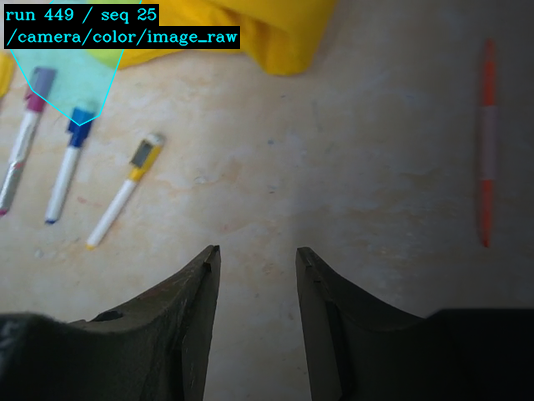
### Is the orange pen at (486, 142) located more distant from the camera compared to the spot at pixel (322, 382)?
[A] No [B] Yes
B

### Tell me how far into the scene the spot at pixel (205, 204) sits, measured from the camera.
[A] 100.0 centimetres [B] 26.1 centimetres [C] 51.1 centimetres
B

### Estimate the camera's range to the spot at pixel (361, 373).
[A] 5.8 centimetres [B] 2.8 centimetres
A

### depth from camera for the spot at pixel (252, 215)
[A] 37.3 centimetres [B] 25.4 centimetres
B

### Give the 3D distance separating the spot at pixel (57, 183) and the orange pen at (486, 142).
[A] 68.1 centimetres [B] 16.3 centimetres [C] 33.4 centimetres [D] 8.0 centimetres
C

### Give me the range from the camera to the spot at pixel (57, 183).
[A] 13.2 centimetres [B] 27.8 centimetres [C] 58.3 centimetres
B

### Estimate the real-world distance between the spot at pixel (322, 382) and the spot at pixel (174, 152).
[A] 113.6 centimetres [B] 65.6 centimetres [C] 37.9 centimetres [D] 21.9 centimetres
D

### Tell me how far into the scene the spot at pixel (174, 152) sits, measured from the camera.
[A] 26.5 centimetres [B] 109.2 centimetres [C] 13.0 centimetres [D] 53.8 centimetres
A

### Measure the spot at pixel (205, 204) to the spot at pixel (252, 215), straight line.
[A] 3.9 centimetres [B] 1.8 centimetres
A

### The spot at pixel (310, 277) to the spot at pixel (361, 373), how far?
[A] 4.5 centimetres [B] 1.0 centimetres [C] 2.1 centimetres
A

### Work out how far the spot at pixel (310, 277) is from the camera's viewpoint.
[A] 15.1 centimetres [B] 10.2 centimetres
B

